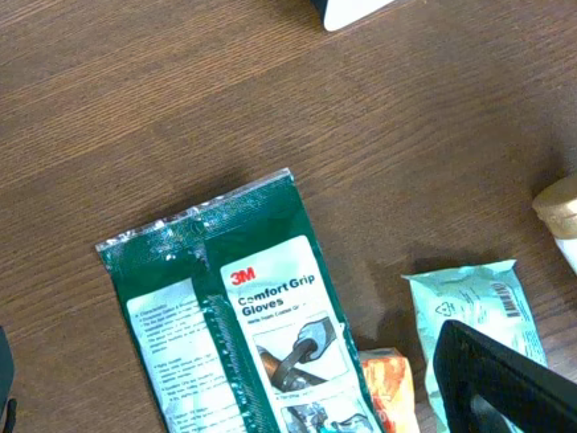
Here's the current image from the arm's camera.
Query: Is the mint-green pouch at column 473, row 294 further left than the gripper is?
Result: no
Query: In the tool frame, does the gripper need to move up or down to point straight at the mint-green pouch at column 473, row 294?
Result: down
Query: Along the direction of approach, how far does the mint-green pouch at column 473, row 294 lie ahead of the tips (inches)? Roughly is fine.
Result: approximately 6 in
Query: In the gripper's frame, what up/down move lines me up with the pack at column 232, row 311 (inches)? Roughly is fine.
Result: down 5 in
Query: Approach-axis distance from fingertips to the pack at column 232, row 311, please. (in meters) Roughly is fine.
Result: approximately 0.14 m
